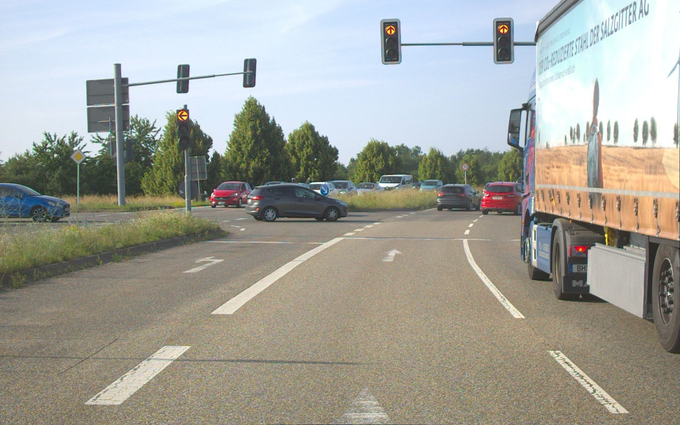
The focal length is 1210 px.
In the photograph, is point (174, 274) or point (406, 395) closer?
point (406, 395)

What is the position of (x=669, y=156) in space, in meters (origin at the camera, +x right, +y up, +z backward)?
(2.85, 0.44, -10.42)

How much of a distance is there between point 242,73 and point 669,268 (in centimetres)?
5010

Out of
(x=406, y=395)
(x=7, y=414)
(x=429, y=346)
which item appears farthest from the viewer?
(x=429, y=346)

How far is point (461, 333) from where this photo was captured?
495 inches

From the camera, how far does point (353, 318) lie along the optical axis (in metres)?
13.9

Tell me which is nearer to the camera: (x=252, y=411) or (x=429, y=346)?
(x=252, y=411)

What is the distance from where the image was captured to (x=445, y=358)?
1085 centimetres

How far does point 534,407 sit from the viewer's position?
8.38 m

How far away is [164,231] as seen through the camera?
2960 centimetres

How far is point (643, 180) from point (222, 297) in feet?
22.1

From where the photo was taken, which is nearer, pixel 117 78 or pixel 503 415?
pixel 503 415

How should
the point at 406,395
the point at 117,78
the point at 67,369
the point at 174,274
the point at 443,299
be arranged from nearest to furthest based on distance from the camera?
the point at 406,395 < the point at 67,369 < the point at 443,299 < the point at 174,274 < the point at 117,78

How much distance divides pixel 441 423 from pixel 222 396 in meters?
1.67

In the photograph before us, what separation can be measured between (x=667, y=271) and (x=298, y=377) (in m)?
3.55

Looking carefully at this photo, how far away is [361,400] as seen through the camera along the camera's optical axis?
8632 mm

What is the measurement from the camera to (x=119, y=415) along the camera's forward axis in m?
7.97

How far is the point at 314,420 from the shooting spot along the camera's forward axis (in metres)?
7.84

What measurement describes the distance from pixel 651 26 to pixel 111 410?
614cm

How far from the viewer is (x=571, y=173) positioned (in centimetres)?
1571

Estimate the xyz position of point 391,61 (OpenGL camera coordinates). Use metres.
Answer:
(1.77, 4.77, -39.64)

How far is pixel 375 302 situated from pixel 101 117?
48607 mm

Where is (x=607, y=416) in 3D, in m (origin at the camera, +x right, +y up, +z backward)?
(1.80, -1.39, -8.12)
